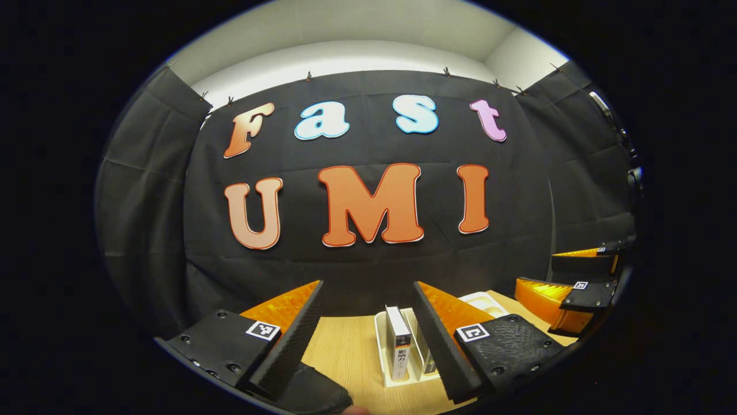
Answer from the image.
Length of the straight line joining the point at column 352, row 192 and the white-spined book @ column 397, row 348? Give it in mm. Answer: 567 mm
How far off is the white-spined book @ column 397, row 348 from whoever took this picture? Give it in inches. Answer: 10.7 in
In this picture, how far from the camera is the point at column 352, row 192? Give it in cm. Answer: 66.5 cm
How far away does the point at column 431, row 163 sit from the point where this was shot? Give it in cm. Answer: 66.7 cm
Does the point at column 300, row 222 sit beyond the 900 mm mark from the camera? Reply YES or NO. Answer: NO
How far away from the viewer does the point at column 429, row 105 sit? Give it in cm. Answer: 67.1 cm
